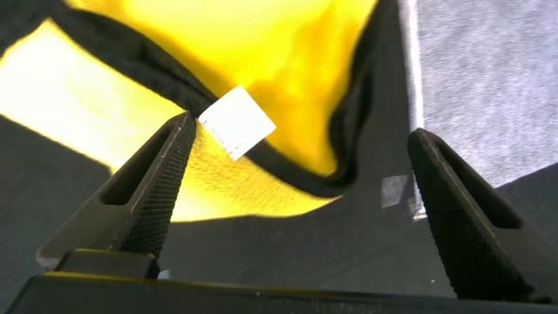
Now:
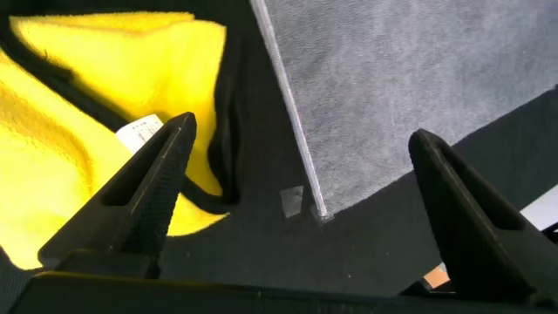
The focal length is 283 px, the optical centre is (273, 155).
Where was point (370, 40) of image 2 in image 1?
[520, 16]
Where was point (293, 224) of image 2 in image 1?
[388, 215]
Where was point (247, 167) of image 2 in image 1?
[355, 147]
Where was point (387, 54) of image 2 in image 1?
[536, 34]
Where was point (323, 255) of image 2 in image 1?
[410, 254]
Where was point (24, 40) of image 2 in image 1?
out of view
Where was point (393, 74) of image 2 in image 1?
[536, 59]
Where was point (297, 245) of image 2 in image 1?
[387, 239]
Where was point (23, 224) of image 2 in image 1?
hidden
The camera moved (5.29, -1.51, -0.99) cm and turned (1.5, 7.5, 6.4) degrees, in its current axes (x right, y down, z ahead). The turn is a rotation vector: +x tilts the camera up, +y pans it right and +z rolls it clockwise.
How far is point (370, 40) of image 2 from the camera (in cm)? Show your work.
Same point in image 1: (520, 16)
Lens distortion: small
With the camera's turn undone = (520, 16) rotated by (-1.5, -7.5, -6.4) degrees = (444, 15)
Shift in x = 444 − 370 = 74 px
Pixels from centre = 444 − 273 = 171 px
Depth = (focal length × move right − pixels from centre × move ahead) ÷ shift = (283 × 5.29 − 171 × (-0.99)) ÷ 74 = (1497.07 − (-169.29)) ÷ 74 = 1666.36 ÷ 74 = 22.5 cm
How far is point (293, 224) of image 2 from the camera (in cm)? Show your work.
Same point in image 1: (388, 215)
Lens distortion: small
With the camera's turn undone = (388, 215) rotated by (-1.5, -7.5, -6.4) degrees = (353, 209)
Shift in x = 353 − 293 = 60 px
Pixels from centre = 353 − 273 = 80 px
Depth = (focal length × move right − pixels from centre × move ahead) ÷ shift = (283 × 5.29 − 80 × (-0.99)) ÷ 60 = (1497.07 − (-79.2)) ÷ 60 = 1576.27 ÷ 60 = 26.3 cm
